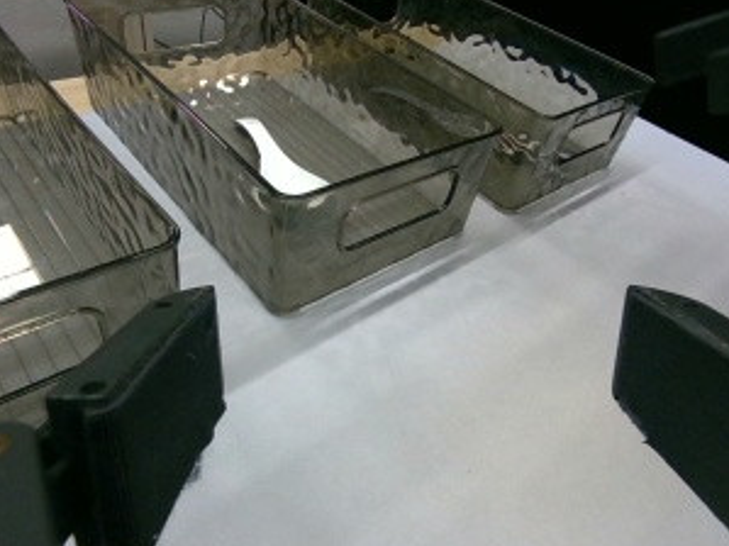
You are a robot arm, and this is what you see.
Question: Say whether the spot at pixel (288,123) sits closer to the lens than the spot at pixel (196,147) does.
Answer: No.

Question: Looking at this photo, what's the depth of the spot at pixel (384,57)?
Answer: Approximately 0.356 metres.

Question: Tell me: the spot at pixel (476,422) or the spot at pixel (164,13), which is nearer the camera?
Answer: The spot at pixel (476,422).

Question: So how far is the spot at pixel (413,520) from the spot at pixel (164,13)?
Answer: Approximately 0.384 metres.

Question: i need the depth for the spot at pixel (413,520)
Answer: Approximately 0.211 metres.

